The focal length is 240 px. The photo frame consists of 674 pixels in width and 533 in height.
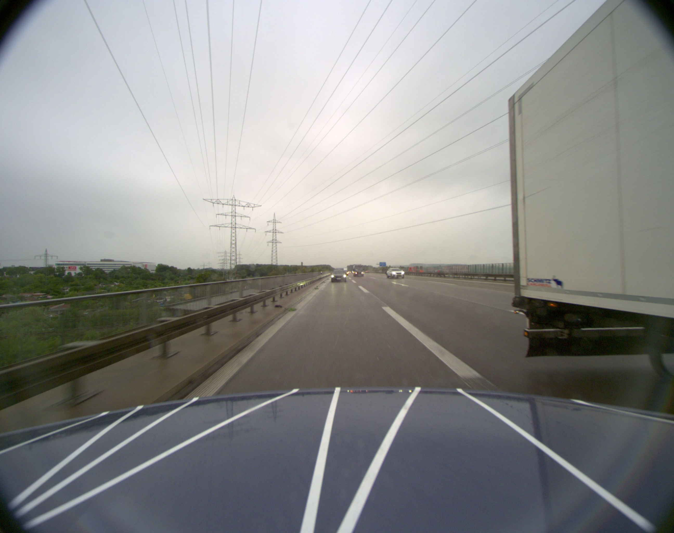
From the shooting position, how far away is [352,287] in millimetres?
21661

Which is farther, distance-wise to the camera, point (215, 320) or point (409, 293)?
point (409, 293)

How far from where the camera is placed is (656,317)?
6.14 feet

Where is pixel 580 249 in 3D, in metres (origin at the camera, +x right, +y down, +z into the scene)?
(2.52, -0.20, 2.46)

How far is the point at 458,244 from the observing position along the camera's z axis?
16.3 feet

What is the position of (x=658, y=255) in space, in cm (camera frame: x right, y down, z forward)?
(252, -11, 187)

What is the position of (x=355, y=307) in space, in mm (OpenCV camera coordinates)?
(764, 1740, 10692)

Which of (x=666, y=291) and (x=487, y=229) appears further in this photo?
(x=487, y=229)

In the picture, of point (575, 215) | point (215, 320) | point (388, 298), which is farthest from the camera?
point (388, 298)

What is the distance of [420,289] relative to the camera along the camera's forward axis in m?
18.2

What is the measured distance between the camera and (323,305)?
423 inches

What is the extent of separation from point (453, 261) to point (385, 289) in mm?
14365

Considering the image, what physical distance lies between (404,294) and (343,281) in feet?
53.0

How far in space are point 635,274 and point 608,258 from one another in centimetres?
23

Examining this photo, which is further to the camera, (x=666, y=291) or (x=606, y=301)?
(x=606, y=301)

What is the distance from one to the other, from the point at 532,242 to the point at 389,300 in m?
9.65

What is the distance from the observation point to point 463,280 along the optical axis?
4.82 m

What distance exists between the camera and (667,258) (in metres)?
1.81

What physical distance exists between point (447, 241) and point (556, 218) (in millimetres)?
2484

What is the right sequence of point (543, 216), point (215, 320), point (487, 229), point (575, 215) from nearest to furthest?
point (575, 215) < point (543, 216) < point (487, 229) < point (215, 320)

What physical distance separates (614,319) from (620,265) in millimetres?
485

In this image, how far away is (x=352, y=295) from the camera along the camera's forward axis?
15.6 m

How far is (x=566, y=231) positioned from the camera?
8.48 ft
